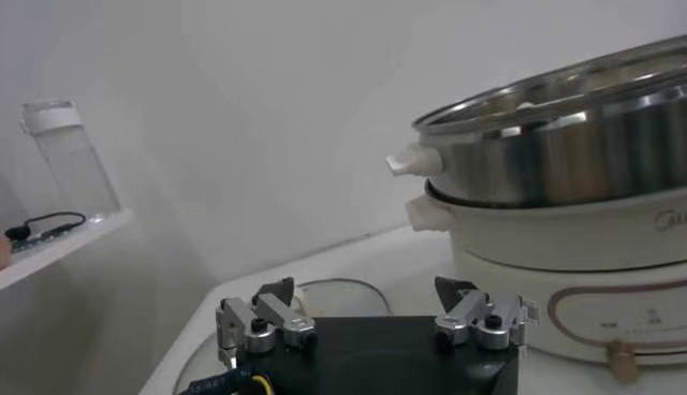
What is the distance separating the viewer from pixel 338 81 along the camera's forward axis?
653 mm

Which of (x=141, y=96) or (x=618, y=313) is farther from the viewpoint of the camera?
(x=141, y=96)

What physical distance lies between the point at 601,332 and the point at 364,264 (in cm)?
37.6

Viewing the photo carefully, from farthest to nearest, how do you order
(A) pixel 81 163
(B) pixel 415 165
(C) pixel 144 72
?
1. (C) pixel 144 72
2. (A) pixel 81 163
3. (B) pixel 415 165

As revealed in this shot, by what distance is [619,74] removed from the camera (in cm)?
39.8

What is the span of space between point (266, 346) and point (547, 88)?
452 mm

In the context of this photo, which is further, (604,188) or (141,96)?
(141,96)

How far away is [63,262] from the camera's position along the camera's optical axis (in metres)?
0.718

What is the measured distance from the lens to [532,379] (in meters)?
0.293

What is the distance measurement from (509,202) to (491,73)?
1.576 feet

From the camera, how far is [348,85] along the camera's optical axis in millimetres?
655

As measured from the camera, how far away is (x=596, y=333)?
0.263 metres

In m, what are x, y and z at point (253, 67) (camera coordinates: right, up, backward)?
(-0.170, 0.244, -0.642)

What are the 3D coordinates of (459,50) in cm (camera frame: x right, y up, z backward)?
(20.9, 27.6, -64.8)

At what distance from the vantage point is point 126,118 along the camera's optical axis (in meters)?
0.655

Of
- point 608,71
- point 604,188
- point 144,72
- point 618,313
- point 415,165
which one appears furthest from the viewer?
point 144,72

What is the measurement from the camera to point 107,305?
74.1 centimetres

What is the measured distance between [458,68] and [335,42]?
234mm

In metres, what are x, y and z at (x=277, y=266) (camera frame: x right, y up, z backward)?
(-0.143, -0.136, -0.728)

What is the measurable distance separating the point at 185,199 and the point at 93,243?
0.707 feet

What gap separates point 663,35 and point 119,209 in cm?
103.1

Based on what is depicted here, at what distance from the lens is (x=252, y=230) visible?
0.711 metres

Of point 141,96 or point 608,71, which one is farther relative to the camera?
point 141,96
